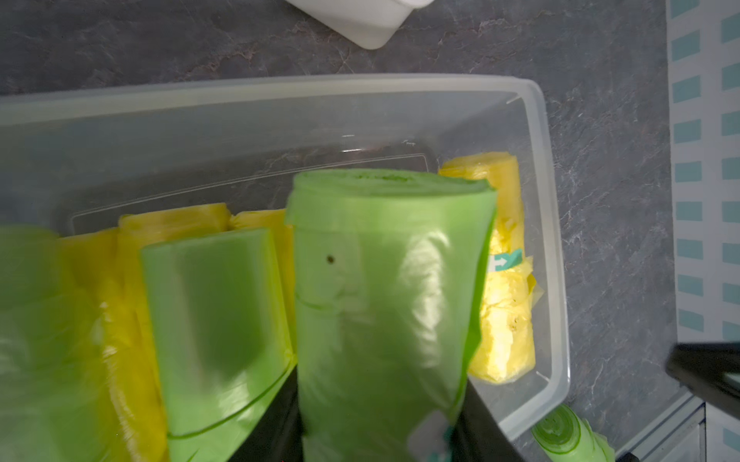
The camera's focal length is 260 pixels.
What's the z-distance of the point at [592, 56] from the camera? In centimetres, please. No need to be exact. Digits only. 30
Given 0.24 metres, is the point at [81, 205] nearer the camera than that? Yes
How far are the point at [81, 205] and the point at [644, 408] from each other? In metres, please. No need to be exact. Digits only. 0.68
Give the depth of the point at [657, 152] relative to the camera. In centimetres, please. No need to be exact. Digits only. 36
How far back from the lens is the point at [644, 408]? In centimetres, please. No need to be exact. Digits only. 39
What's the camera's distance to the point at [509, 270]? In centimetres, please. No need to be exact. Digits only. 16
